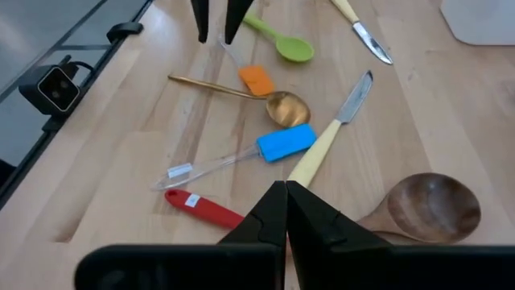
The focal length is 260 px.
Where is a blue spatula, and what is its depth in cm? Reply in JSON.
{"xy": [286, 142], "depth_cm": 27.1}
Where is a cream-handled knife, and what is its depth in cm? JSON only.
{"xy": [331, 132], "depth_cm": 27.5}
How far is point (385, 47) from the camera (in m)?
0.37
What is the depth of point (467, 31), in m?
0.35
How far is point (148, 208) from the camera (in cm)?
24.7
